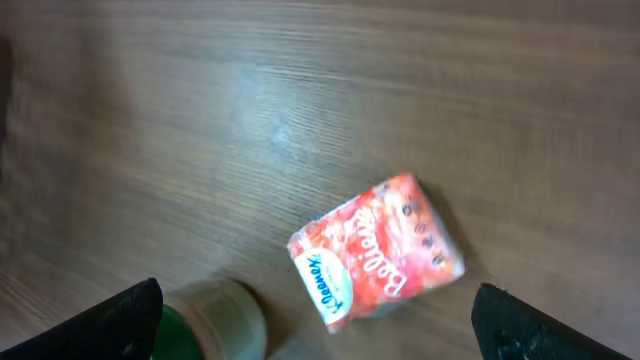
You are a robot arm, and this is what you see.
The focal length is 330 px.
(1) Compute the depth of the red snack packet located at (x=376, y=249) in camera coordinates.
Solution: Approx. 151 millimetres.
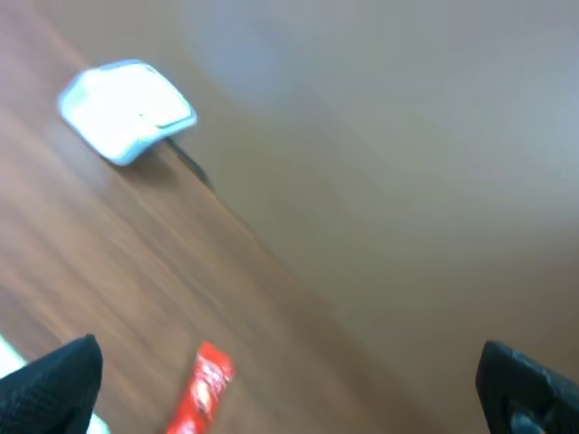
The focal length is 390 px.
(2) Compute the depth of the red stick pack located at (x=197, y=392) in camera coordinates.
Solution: Approx. 321 millimetres.
